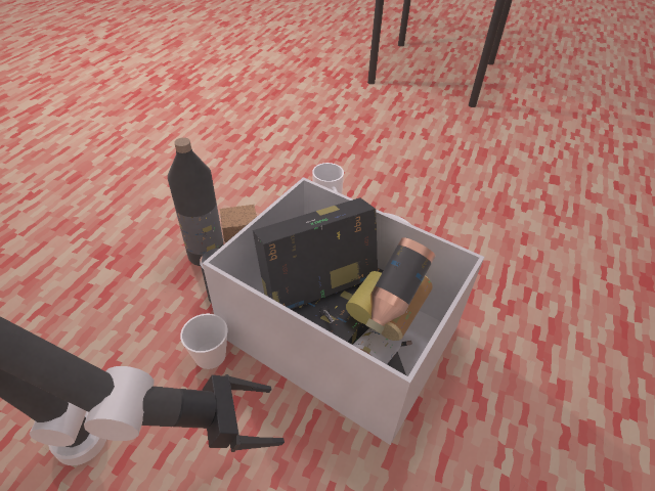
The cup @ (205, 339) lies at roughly 94.7 cm from the camera.
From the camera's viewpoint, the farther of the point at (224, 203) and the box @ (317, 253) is the point at (224, 203).
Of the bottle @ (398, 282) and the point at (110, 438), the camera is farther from the bottle @ (398, 282).
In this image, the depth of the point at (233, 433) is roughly 63.8 cm.
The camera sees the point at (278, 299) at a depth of 86.4 cm.
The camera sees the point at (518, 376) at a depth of 93.0 cm.
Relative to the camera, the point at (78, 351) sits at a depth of 93.9 cm.
